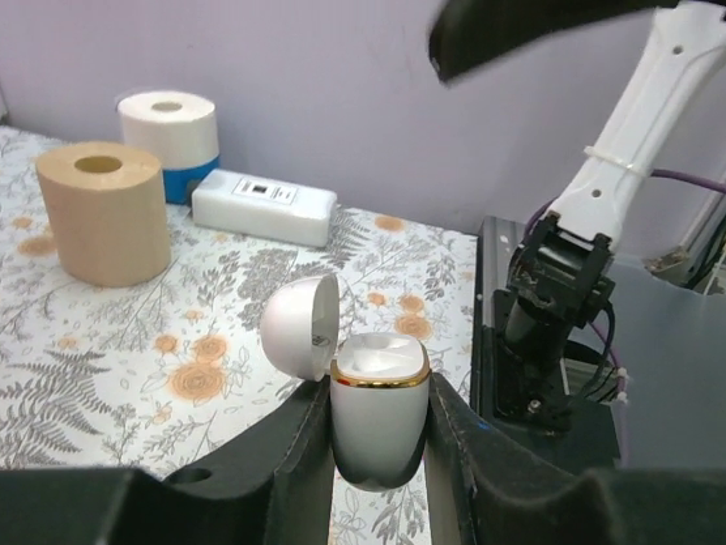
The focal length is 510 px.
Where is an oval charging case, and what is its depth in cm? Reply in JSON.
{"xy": [379, 371], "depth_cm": 11.2}
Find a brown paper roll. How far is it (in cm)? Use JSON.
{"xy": [101, 186], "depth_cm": 44.8}
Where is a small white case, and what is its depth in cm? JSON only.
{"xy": [231, 201], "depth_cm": 59.9}
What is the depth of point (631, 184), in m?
0.410
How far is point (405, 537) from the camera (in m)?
0.358
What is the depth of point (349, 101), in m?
0.683
